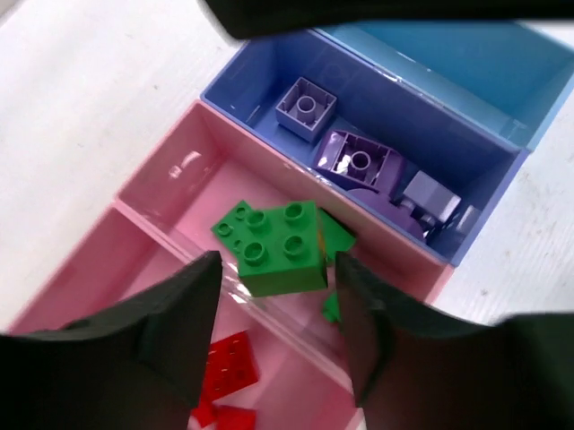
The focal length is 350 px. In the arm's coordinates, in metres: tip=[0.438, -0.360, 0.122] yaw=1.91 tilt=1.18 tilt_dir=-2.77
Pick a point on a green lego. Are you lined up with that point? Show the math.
Green lego: pixel (337, 236)
Spot straight below the gripper: (291, 283)
Offset right in the picture ≈ 0.030 m
Offset up in the picture ≈ 0.023 m
Picture right, in the arm's axes = (cos(yaw), sin(yaw)) = (cos(1.91), sin(1.91)) = (-0.333, 0.943)
Picture up, in the arm's axes = (-sin(yaw), cos(yaw)) = (-0.943, -0.333)
Move = offset right · picture right + offset up · picture up = 0.030 · (-0.333, 0.943) + 0.023 · (-0.943, -0.333) = (-0.032, 0.021) m
Goal = tip + move = (0.438, -0.360) + (-0.032, 0.021) = (0.406, -0.339) m
Distance to move = √((-0.032)² + 0.021²) = 0.038 m
Lined up (within 0.02 m)? 0.038 ≥ 0.02, so no
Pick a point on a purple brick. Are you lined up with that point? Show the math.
Purple brick: pixel (353, 161)
Spot straight below the gripper: (291, 283)
Offset right in the picture ≈ 0.046 m
Offset up in the picture ≈ 0.081 m
Picture right, in the arm's axes = (cos(yaw), sin(yaw)) = (cos(1.91), sin(1.91)) = (-0.333, 0.943)
Picture up, in the arm's axes = (-sin(yaw), cos(yaw)) = (-0.943, -0.333)
Move = offset right · picture right + offset up · picture up = 0.046 · (-0.333, 0.943) + 0.081 · (-0.943, -0.333) = (-0.092, 0.016) m
Goal = tip + move = (0.438, -0.360) + (-0.092, 0.016) = (0.346, -0.344) m
Distance to move = √((-0.092)² + 0.016²) = 0.093 m
Lined up (within 0.02 m)? 0.093 ≥ 0.02, so no
